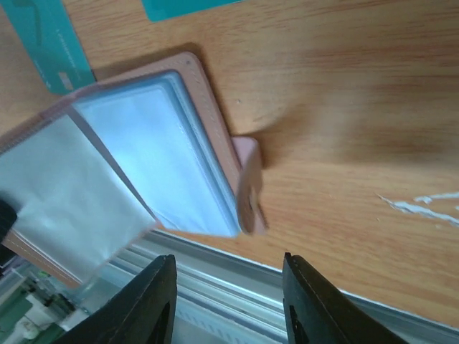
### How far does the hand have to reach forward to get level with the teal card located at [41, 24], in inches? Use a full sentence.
Moving straight along its axis, the tool tip reaches the level of the teal card located at [41, 24] after 3.7 inches.

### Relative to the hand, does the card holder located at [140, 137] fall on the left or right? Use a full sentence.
To grasp the card holder located at [140, 137], the jaws have to slide left.

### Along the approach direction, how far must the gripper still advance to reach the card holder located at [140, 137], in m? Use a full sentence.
Ignoring sideways offset, the card holder located at [140, 137] is ahead of the fingertips along the tool axis by 0.066 metres.

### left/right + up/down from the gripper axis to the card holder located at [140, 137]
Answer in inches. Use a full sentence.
The gripper should go 1.8 inches to the left and 0.9 inches up.

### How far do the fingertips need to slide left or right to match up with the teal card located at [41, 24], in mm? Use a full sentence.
For the fingers to line up with the teal card located at [41, 24], the hand should shift 100 millimetres to the left.

